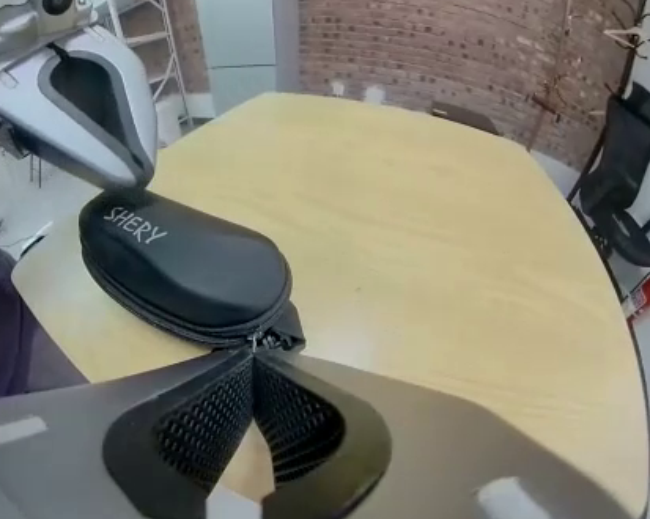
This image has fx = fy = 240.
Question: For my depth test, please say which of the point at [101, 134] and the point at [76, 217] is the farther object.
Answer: the point at [76, 217]

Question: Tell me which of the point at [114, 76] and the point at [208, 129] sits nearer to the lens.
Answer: the point at [114, 76]

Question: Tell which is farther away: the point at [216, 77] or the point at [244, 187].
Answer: the point at [216, 77]

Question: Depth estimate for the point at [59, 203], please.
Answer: ~44.8 inches

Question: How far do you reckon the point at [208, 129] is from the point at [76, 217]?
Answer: ~9.4 inches

